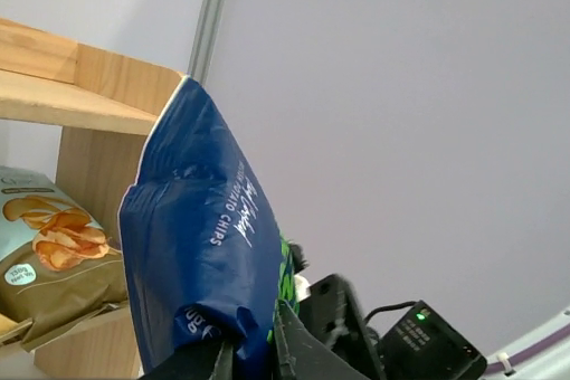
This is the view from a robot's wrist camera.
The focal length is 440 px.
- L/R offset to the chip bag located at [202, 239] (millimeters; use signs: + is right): -14
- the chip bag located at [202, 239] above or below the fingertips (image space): above
